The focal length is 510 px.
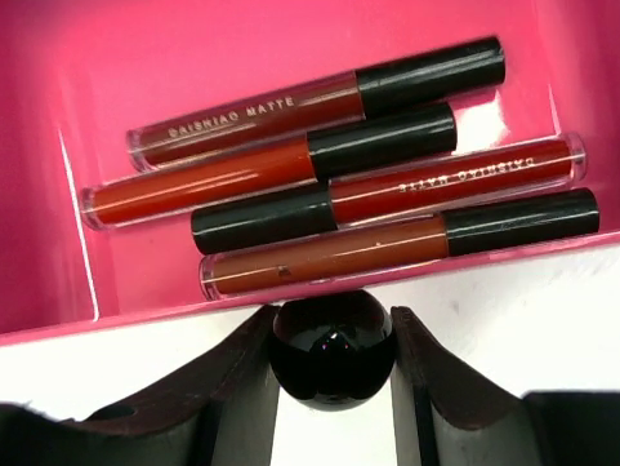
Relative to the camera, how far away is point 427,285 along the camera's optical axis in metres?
0.264

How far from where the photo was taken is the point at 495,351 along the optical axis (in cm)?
25.5

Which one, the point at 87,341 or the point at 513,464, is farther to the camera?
the point at 87,341

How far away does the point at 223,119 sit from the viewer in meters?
0.152

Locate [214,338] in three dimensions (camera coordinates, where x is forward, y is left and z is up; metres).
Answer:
(0.282, 0.052, -0.059)

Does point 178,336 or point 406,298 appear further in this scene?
point 178,336

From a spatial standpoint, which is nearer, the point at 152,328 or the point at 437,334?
the point at 437,334

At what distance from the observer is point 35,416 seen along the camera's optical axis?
0.041 metres

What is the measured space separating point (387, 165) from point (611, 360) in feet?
0.615

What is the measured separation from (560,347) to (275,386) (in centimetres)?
18.5

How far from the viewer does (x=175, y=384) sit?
8.9 cm

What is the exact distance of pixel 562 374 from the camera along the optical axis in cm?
24.7

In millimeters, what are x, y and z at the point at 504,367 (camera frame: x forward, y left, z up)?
(253, -102, -70)

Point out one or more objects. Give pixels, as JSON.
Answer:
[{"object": "pink drawer", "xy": [325, 22]}]

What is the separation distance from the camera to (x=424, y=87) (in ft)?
0.465

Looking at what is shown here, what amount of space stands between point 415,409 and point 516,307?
202 millimetres

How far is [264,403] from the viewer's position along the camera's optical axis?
0.117 m
